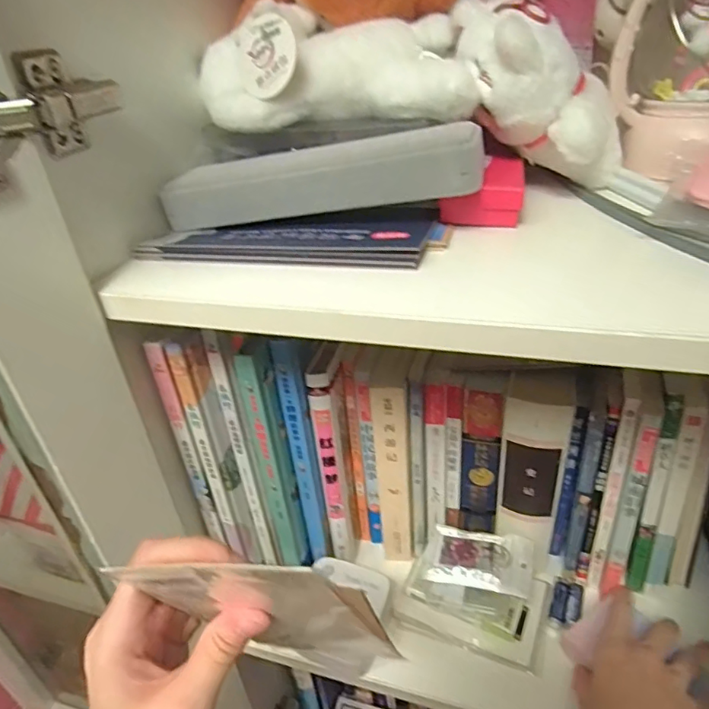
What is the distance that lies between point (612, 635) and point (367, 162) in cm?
39.6

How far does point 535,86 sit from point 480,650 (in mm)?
463

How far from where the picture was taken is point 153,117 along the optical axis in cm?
35.8

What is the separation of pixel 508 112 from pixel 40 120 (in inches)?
10.52

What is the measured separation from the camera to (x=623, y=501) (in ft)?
1.40

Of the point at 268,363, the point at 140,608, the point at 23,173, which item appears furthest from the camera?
the point at 268,363

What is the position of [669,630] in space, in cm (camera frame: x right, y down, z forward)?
(26.2, 23.0, 43.3)

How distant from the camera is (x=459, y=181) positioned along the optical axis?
30.3 cm

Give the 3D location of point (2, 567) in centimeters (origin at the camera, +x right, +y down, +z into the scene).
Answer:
(-41.4, 25.0, 62.6)

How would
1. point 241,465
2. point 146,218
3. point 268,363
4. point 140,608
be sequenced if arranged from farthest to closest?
point 241,465 > point 268,363 > point 146,218 > point 140,608

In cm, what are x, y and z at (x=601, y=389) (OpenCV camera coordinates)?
(20.1, 2.9, 42.0)

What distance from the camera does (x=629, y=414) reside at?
0.40 metres

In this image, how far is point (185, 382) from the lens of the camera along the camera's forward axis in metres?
0.38

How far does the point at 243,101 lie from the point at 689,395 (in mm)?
385

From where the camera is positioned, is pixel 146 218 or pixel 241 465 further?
pixel 241 465

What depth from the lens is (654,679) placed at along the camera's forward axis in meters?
0.36

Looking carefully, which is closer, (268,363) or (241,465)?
(268,363)

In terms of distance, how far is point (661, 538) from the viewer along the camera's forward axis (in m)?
0.46

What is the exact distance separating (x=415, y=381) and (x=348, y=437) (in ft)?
0.33

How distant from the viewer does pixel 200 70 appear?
1.280 feet

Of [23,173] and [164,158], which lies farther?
[164,158]

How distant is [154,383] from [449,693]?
37.6 centimetres

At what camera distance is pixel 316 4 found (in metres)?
0.37
